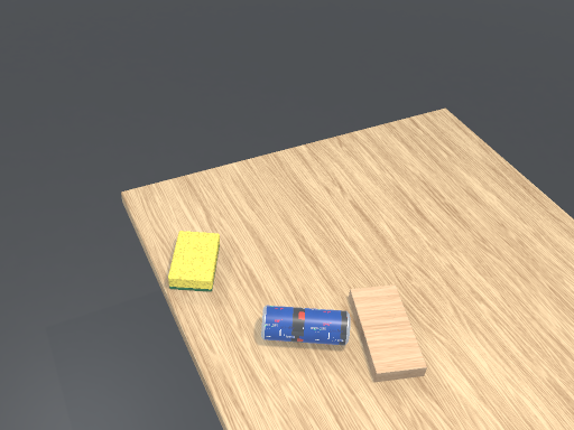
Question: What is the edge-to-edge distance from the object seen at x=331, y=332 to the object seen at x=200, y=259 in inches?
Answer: 4.1

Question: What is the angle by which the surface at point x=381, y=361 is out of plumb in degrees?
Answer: 90

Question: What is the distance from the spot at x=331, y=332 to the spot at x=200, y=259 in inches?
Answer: 10.2

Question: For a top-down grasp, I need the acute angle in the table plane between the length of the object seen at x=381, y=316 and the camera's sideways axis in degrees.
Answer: 80

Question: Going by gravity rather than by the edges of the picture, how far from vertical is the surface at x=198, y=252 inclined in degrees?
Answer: 90

